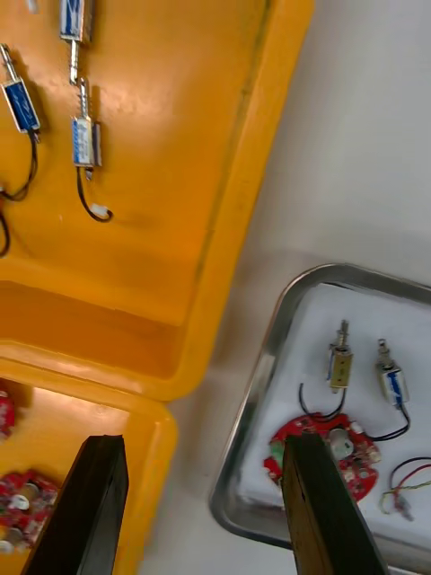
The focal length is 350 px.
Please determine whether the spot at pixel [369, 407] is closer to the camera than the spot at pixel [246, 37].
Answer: Nope.
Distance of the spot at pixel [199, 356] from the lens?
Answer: About 210 mm.
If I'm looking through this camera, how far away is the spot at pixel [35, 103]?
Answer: About 233 mm.
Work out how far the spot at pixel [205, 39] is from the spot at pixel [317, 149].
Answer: About 98 mm.
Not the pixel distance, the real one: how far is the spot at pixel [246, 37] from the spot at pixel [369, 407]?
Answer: About 284 mm.
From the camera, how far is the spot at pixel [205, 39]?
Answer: About 215 mm.
